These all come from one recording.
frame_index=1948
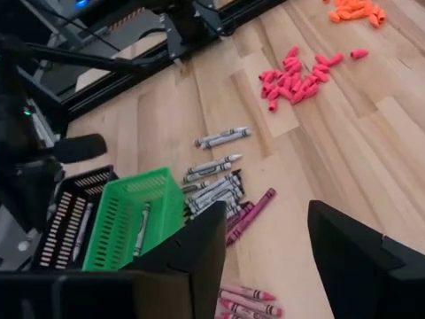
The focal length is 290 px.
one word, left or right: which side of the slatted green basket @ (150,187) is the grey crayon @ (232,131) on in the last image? Right.
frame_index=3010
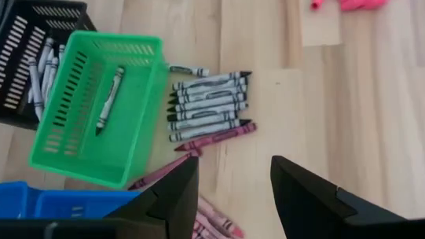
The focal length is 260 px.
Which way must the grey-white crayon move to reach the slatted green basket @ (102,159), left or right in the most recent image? Left.
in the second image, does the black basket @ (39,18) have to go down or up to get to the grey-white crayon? Down.
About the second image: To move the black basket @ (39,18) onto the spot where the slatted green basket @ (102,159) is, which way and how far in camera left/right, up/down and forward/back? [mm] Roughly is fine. Right by 102 mm; down by 180 mm; back by 40 mm.
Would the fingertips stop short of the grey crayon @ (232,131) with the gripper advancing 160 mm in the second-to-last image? Yep.
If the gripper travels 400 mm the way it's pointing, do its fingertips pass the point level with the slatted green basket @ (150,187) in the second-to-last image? Yep.
